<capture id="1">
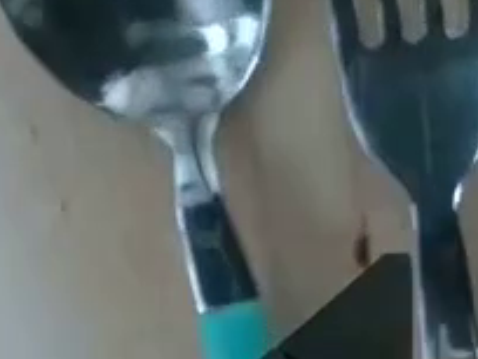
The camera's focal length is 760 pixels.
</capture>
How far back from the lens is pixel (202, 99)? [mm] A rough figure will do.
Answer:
116
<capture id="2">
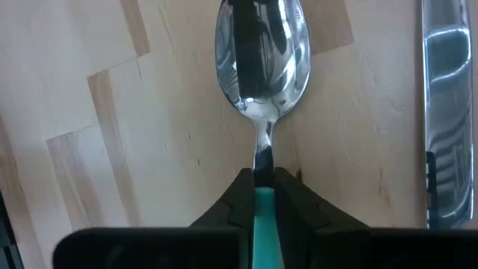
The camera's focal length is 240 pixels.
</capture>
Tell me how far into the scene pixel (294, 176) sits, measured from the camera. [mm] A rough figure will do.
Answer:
103
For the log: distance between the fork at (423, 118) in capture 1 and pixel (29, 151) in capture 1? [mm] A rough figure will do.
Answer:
63
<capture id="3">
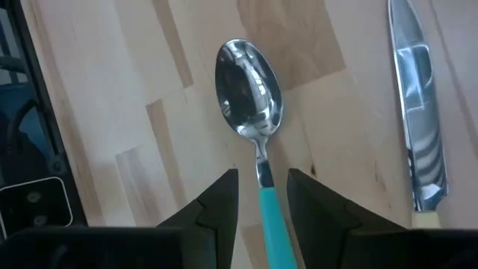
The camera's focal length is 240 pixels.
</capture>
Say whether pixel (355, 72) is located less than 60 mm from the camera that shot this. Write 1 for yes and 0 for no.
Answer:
0
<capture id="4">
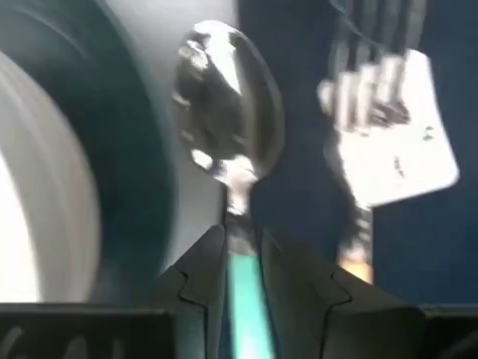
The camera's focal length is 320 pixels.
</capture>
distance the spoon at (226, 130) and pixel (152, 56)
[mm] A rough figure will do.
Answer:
49
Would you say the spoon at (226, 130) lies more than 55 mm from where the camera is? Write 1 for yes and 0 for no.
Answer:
1
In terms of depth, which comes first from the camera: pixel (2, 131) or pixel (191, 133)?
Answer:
pixel (2, 131)
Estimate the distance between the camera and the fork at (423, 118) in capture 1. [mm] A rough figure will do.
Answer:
112
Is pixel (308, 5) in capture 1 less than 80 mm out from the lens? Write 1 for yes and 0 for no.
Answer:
0
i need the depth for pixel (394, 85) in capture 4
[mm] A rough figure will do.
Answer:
124
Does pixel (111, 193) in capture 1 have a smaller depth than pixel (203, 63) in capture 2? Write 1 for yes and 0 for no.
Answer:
0
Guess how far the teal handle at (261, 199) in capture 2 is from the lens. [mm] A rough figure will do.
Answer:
92
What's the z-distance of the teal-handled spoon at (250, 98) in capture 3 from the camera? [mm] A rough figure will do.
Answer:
135
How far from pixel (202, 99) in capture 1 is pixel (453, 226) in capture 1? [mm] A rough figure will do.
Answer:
42
